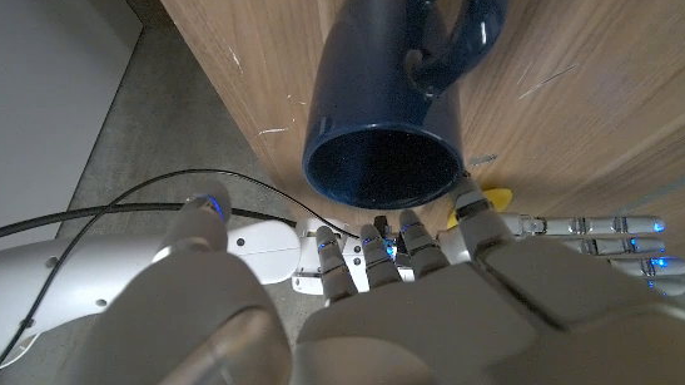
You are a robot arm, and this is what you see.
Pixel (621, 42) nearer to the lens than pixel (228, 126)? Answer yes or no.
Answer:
yes
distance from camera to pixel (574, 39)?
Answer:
By my estimate, pixel (574, 39) is 7.4 inches from the camera.
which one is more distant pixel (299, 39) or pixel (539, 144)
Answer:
Comparing pixel (299, 39) with pixel (539, 144), the object at greater depth is pixel (539, 144).
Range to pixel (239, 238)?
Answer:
Pixel (239, 238) sits 11.4 inches from the camera.
